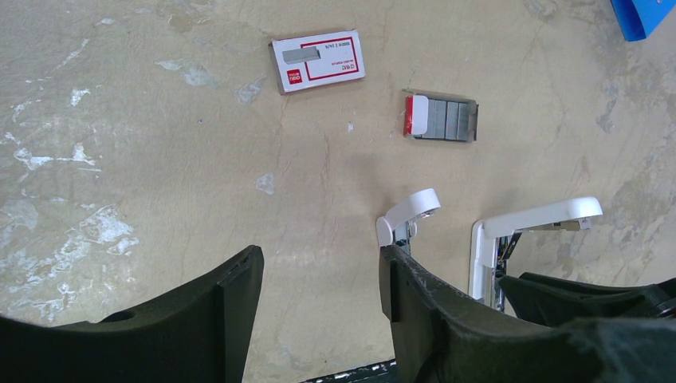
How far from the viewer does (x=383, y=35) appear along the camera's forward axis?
293 millimetres

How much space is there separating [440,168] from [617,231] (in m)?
0.311

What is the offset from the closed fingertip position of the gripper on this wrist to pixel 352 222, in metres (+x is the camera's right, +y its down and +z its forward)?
(0.016, -0.001, 0.156)

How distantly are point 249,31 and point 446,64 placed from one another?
0.180 metres

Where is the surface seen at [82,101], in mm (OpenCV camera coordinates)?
(-169, -60, 219)

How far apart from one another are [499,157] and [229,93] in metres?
0.273

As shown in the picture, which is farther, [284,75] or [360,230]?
[360,230]

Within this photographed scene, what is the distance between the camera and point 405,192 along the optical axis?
32.1cm

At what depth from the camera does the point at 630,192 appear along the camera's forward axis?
456 millimetres

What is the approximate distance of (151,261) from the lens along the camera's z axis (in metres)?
0.247

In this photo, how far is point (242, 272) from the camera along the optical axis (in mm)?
112

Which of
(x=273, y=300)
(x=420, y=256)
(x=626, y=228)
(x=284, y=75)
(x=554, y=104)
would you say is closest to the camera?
(x=284, y=75)

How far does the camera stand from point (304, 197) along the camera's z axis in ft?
0.933

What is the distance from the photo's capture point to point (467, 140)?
0.332 metres

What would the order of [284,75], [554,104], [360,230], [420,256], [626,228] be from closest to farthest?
[284,75] → [360,230] → [420,256] → [554,104] → [626,228]

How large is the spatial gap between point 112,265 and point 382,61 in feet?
0.858

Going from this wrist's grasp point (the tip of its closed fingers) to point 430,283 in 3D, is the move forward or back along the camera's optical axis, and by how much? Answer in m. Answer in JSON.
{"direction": "back", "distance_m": 0.049}

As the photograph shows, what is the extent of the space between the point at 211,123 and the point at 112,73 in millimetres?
68

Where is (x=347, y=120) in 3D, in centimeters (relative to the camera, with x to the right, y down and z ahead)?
(0.4, -6.3, 29.0)

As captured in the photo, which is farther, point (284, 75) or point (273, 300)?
point (273, 300)

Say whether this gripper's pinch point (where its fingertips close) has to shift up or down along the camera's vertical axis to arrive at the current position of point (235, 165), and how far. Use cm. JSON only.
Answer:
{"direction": "up", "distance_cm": 4.7}

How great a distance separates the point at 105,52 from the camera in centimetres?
22.1

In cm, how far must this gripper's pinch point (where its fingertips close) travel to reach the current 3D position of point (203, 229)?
14.6

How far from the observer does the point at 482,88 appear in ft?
1.115

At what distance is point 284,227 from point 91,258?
13.5 cm

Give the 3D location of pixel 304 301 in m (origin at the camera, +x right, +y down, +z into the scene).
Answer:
(-0.033, 0.092, 0.297)

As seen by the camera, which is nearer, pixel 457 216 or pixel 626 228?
pixel 457 216
